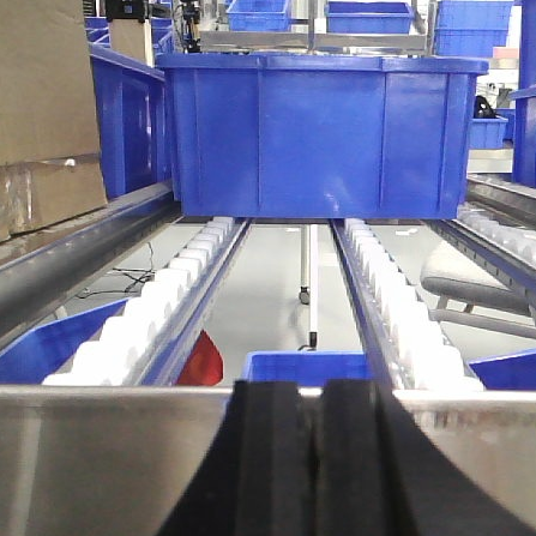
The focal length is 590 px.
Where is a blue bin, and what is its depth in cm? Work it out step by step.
Pixel: (317, 134)
Edge pixels: (170, 135), (470, 135)
Apparent size = 470 − 170 = 300 px
Actual size ≈ 33.5 cm
Depth = focal length × actual size / apparent size = 590 × 33.5 / 300 = 65.9 cm
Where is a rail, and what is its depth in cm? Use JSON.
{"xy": [131, 218], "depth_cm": 60.6}
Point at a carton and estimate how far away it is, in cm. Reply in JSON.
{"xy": [5, 110], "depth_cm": 42.7}
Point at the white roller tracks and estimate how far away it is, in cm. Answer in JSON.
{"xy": [175, 300], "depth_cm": 38.3}
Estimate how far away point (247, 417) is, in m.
0.097
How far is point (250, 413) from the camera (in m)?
0.098
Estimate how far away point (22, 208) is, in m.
0.453
